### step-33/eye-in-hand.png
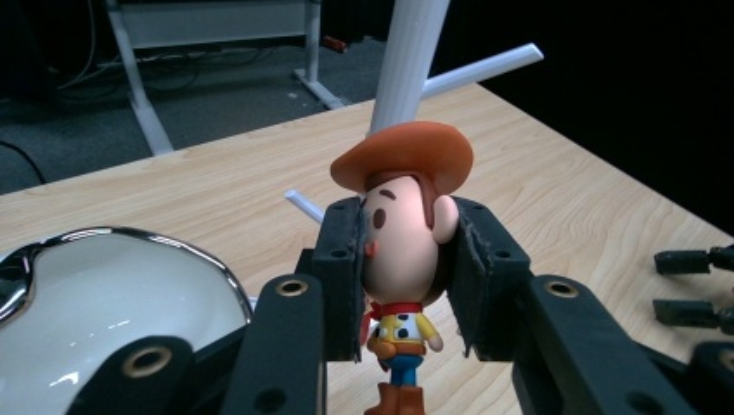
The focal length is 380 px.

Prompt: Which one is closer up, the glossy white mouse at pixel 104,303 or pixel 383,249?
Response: pixel 383,249

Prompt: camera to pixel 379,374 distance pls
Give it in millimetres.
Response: 266

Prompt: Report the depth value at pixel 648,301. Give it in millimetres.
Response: 349

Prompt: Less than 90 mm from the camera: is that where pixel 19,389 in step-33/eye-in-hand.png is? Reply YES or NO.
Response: NO

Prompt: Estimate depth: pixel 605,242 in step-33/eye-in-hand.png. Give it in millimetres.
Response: 398

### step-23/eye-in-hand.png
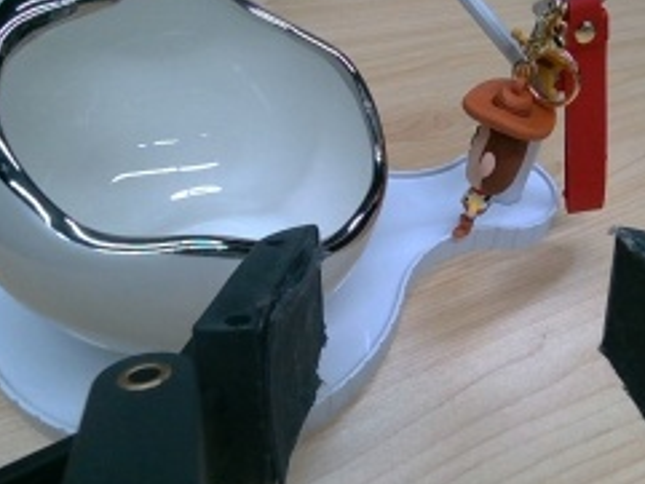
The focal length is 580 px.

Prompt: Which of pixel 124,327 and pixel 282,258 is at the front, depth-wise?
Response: pixel 282,258

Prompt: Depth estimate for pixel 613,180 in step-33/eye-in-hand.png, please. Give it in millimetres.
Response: 484

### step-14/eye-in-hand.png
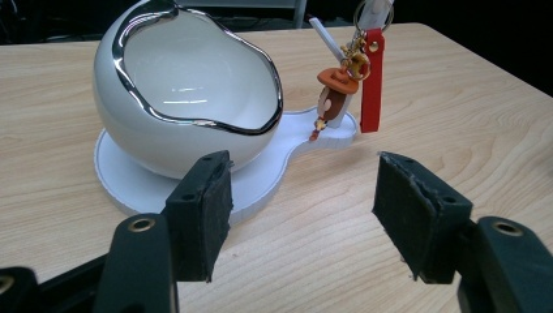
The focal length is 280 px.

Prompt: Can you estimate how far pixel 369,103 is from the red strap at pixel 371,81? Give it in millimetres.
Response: 24

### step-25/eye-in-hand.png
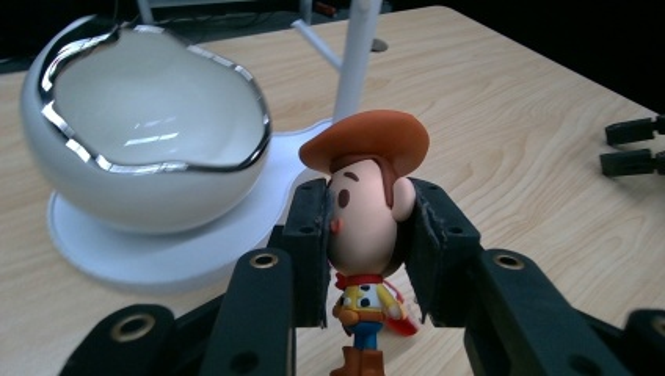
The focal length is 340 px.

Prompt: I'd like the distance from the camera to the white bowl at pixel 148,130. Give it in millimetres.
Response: 248

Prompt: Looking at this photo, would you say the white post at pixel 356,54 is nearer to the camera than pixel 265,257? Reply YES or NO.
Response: NO

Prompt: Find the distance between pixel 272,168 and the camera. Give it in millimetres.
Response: 286

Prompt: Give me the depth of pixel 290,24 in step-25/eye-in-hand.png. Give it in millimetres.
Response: 2100

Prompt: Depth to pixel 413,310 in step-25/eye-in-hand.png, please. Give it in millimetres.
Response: 229

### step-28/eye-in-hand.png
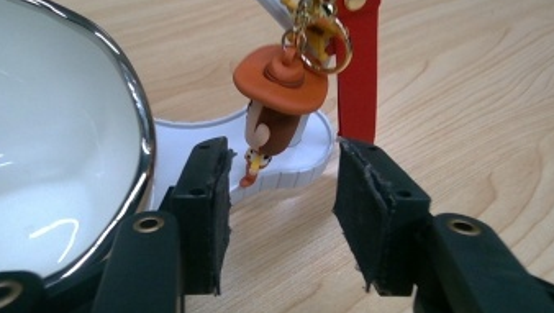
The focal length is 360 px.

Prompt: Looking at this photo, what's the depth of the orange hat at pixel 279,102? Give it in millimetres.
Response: 128

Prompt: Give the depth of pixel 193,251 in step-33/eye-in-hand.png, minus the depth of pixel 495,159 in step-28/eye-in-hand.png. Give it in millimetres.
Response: -33

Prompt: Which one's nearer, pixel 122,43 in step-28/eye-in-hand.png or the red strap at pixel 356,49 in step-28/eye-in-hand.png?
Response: red strap at pixel 356,49 in step-28/eye-in-hand.png

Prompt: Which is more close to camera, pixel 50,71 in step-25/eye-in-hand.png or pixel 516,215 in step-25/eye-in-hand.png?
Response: pixel 50,71 in step-25/eye-in-hand.png

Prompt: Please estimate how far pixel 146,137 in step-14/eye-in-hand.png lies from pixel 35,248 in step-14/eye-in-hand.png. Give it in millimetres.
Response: 115

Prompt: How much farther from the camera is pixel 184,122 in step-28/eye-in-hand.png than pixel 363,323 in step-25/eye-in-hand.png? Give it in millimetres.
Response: 134

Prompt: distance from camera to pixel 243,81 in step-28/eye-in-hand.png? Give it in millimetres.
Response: 131

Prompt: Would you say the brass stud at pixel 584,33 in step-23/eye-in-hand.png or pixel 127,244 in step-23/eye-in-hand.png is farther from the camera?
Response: brass stud at pixel 584,33 in step-23/eye-in-hand.png

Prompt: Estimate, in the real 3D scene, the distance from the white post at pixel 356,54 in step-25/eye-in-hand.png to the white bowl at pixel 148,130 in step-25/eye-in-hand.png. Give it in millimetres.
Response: 161

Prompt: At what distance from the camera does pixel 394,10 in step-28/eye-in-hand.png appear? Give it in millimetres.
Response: 331

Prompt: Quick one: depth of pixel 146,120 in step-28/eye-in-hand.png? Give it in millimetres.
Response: 124

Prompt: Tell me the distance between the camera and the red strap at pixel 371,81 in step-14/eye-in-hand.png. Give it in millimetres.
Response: 255

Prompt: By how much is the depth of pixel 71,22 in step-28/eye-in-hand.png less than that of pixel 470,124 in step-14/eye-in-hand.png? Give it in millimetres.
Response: 252

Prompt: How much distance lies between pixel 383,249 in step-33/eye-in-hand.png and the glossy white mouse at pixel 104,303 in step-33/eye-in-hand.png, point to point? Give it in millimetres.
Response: 196

